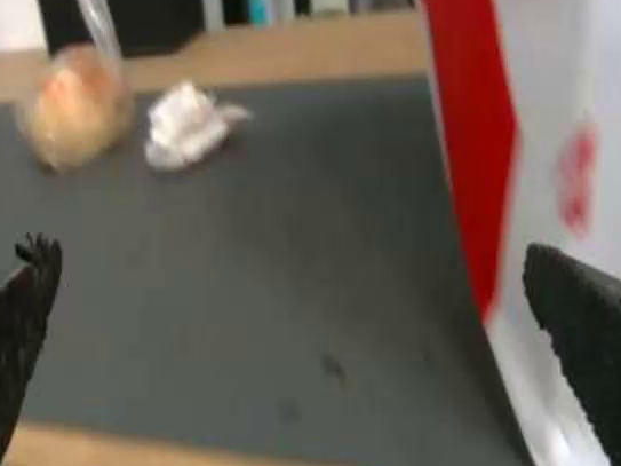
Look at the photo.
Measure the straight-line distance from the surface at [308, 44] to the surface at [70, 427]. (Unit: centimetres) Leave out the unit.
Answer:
53.6
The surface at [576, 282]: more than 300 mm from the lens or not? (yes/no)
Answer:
no
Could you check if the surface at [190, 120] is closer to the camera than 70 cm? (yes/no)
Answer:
yes
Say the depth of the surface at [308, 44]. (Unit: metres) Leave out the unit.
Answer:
0.700
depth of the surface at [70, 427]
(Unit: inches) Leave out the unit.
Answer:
9.1
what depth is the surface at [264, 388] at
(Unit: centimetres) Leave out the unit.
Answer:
23.7
